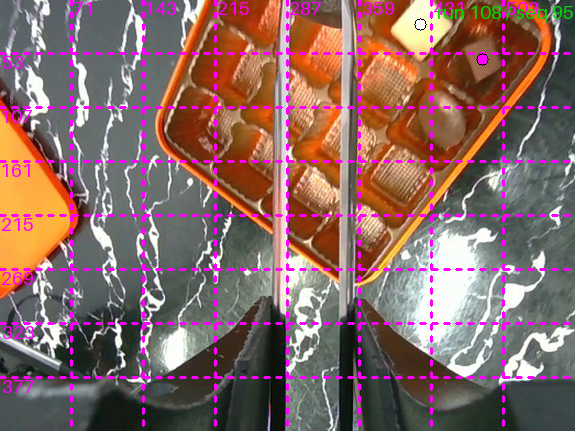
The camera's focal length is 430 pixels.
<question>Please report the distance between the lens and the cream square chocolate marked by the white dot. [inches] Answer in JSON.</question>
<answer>{"answer_in": 9.9}</answer>
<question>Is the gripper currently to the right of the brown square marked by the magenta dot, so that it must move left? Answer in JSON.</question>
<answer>{"answer": false}</answer>
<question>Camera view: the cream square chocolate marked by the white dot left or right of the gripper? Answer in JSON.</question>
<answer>{"answer": "right"}</answer>
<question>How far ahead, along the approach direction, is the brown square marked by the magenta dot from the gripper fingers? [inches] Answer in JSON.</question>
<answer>{"answer_in": 5.9}</answer>
